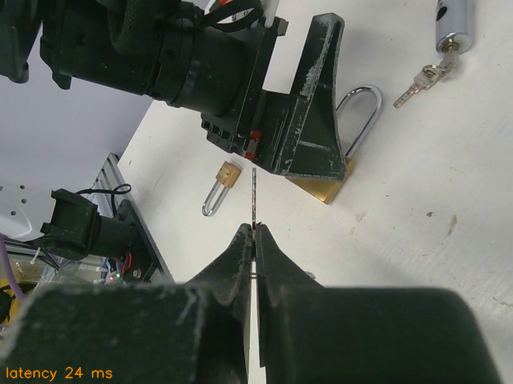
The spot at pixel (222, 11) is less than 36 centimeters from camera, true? yes
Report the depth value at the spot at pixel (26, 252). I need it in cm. 70.8
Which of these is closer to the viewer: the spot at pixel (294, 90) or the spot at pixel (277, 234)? spot at pixel (294, 90)
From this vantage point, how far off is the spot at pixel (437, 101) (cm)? 24.5
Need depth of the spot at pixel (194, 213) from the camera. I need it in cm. 42.3
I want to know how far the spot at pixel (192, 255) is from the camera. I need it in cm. 39.5
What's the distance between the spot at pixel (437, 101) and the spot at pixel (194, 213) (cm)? 30.6
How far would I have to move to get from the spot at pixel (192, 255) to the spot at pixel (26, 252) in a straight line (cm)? 54.9
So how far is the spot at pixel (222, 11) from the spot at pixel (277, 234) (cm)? 20.1
